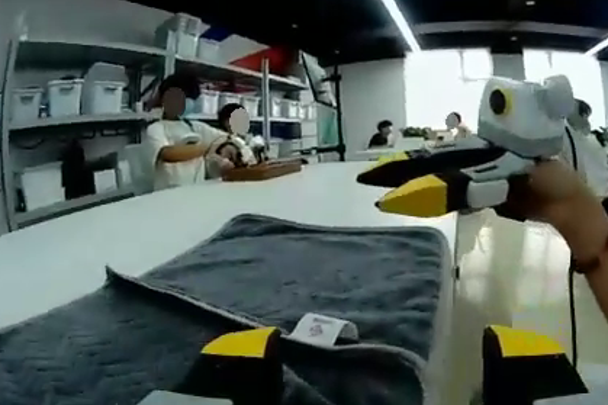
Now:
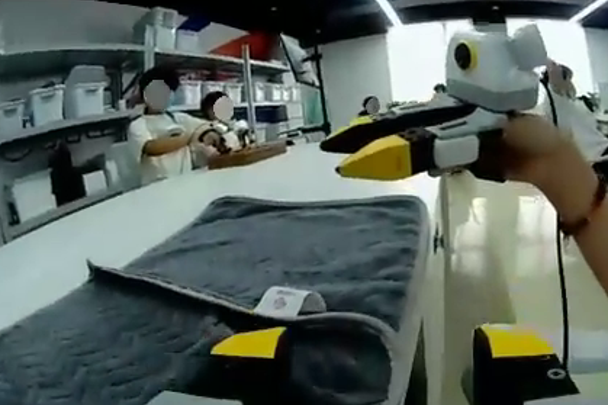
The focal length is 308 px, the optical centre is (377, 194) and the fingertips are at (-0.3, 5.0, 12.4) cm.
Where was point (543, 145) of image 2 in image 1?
[564, 189]
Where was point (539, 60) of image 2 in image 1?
[566, 108]
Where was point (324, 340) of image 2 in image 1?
[359, 370]
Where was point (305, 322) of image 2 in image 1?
[342, 352]
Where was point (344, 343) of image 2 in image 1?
[379, 373]
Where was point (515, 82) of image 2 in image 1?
[544, 129]
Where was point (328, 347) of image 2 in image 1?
[364, 377]
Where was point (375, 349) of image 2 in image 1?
[408, 380]
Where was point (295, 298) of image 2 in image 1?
[332, 327]
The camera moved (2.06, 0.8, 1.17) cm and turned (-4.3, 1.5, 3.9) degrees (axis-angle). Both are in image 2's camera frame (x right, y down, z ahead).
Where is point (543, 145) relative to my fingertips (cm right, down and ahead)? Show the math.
Match in image 1: (564, 189)
Lens distortion: too large to triangulate
Estimated depth ≈ 24.1 cm
Right of the camera ≈ 14.6 cm
Down from the camera ≈ -4.3 cm
Offset = (right, down, depth) - fingertips = (14.6, -4.3, 24.1) - (-0.3, 5.0, 12.4) = (14.9, -9.3, 11.7) cm
Between the fingers? no
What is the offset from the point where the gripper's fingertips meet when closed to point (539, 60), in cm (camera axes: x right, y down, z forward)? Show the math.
Match in image 1: (566, 108)
Lens distortion: too large to triangulate
Estimated depth ≈ 20.6 cm
Right of the camera ≈ 13.0 cm
Down from the camera ≈ -10.8 cm
Offset = (right, down, depth) - fingertips = (13.0, -10.8, 20.6) - (-0.3, 5.0, 12.4) = (13.3, -15.8, 8.2) cm
Between the fingers? no
